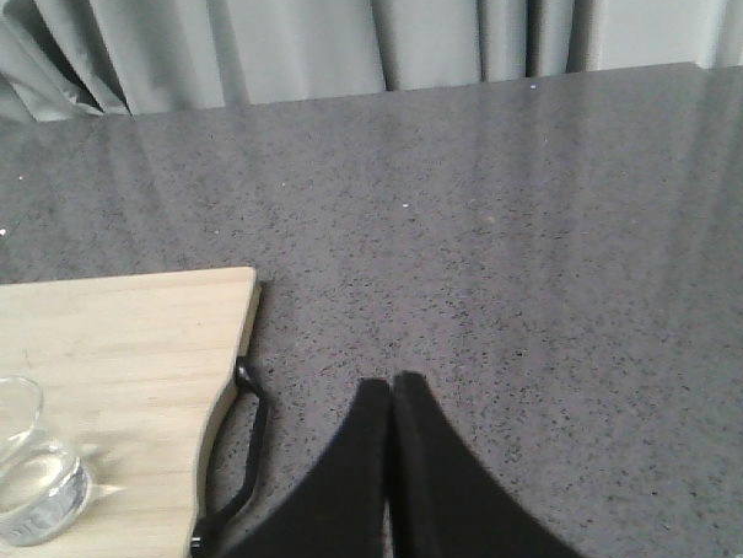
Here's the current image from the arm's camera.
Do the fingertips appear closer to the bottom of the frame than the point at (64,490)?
no
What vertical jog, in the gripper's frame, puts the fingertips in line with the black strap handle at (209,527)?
13.6 cm down
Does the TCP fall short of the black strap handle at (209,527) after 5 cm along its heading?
yes
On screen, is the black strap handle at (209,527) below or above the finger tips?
below
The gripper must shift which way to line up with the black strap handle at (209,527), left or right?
left
